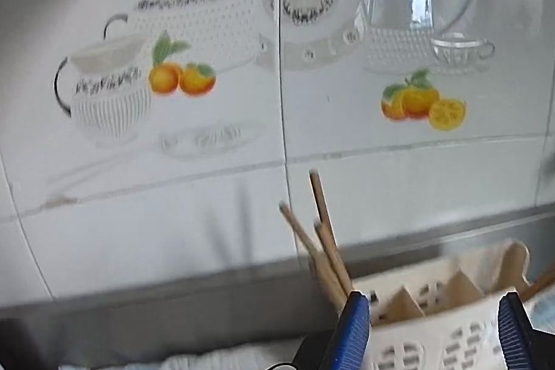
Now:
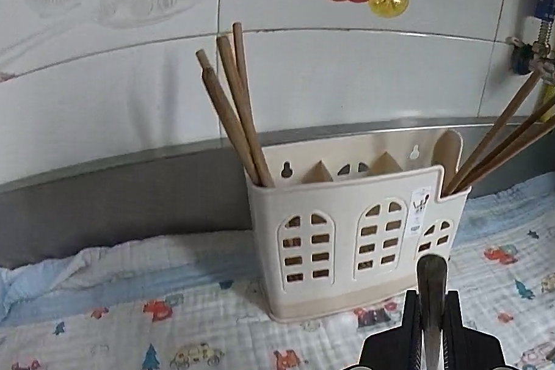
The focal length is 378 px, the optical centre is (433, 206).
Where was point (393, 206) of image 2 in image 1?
[473, 327]
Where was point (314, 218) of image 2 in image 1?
[406, 346]
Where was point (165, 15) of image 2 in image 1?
[231, 147]
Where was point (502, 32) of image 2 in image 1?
[553, 124]
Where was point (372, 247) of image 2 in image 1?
[454, 359]
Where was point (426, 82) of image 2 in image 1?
[486, 183]
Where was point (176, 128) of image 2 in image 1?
[254, 249]
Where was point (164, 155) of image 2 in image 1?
[248, 279]
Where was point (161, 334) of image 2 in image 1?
out of view
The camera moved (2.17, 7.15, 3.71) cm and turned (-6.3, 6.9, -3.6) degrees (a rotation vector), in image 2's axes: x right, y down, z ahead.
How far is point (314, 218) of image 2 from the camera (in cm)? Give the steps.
In image 1: (406, 346)
Lens distortion: too large to triangulate
Depth by eye ~ 26.3 cm
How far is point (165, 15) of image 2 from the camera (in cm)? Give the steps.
In image 1: (231, 147)
Lens distortion: too large to triangulate
Depth by eye ~ 24.3 cm
